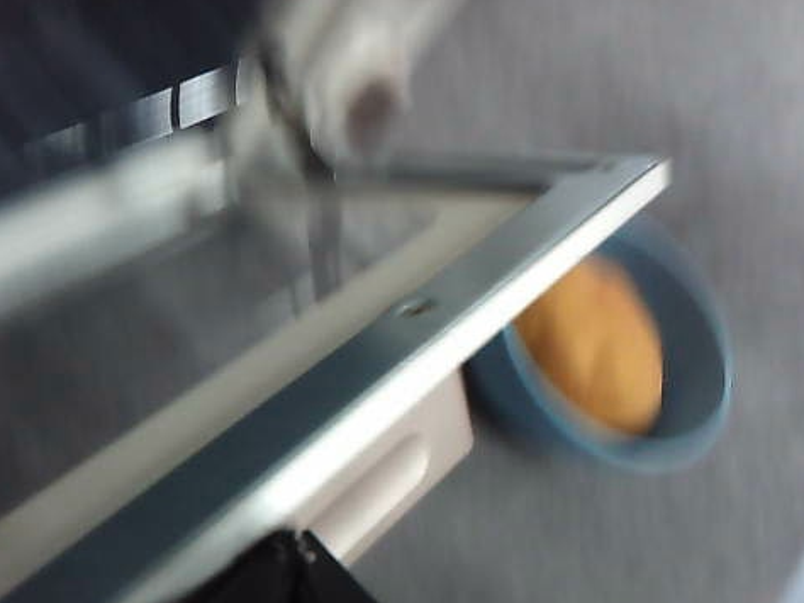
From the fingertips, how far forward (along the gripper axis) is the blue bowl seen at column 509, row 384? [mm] 202 mm
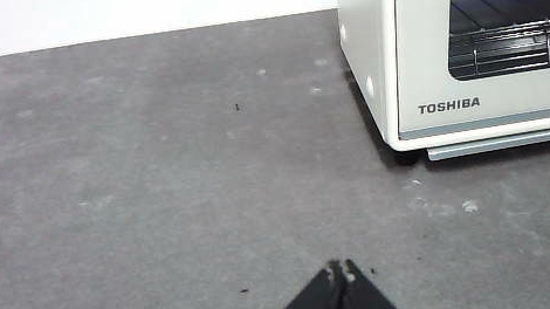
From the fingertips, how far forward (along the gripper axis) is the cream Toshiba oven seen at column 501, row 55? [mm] 234 mm
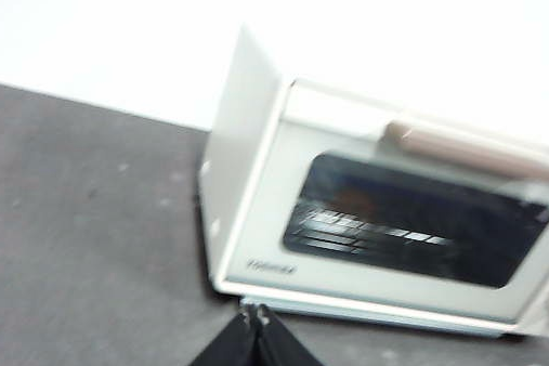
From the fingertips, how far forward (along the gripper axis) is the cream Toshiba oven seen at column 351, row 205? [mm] 252 mm
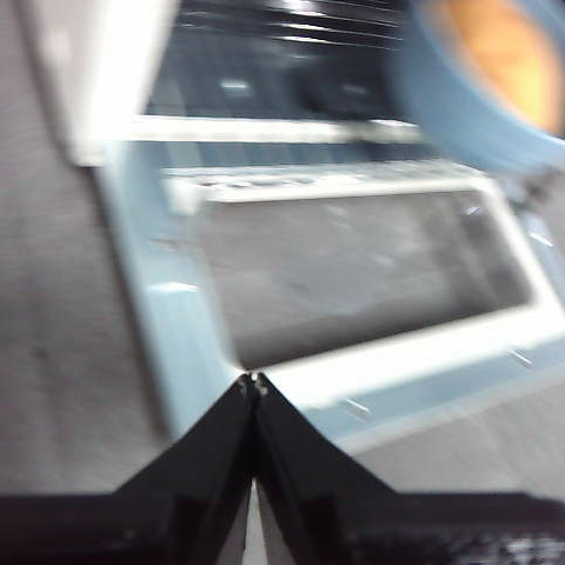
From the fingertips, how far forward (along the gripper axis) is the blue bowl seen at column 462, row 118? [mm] 189 mm
